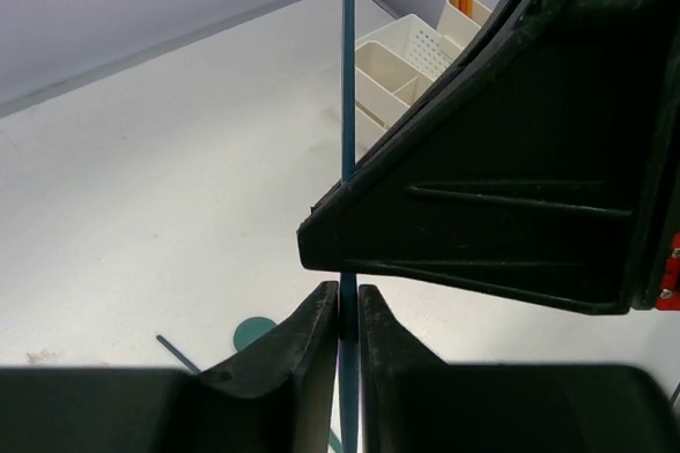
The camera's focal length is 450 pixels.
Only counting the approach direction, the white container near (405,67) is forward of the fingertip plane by 32cm.
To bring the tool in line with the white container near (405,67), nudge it right.
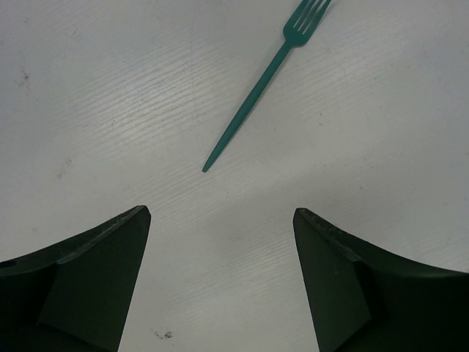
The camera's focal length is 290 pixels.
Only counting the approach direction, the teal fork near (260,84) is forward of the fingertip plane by 14cm.
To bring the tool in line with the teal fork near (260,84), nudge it right.
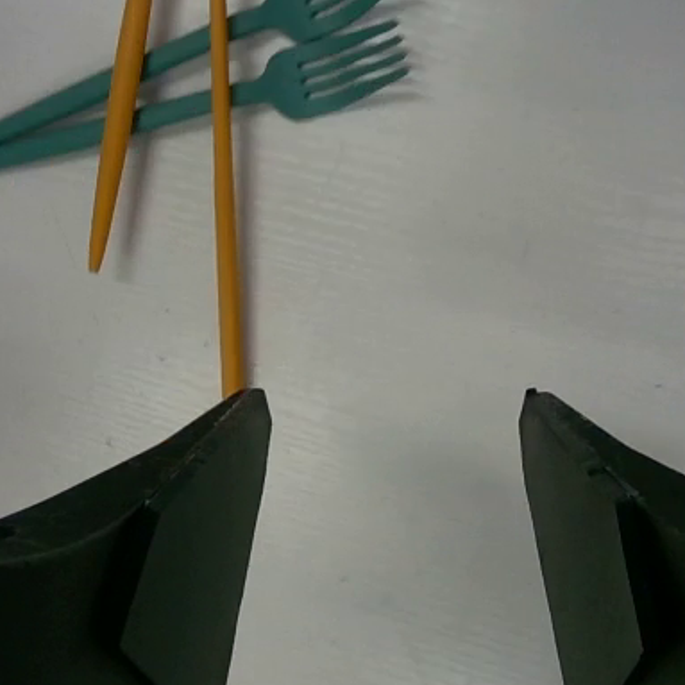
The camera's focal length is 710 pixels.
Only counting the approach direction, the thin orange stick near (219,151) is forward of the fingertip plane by 11cm.
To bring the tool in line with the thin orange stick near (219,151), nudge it left.
